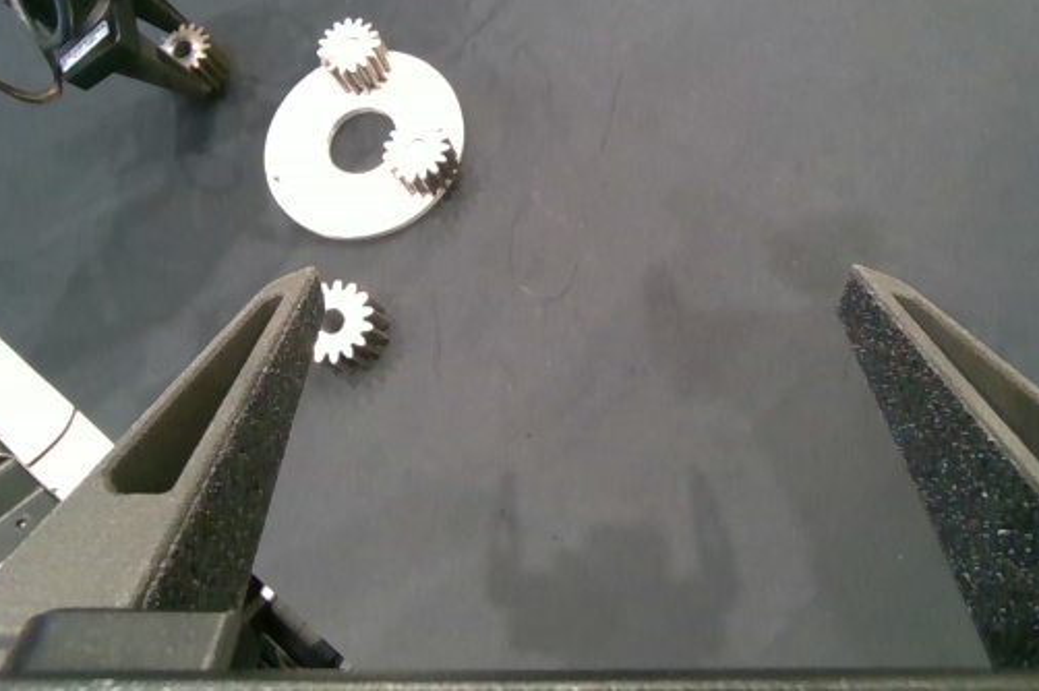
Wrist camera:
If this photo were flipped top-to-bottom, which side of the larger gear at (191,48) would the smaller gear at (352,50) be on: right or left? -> right
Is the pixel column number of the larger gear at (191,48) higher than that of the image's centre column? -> no
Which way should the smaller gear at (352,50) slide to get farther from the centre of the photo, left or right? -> left
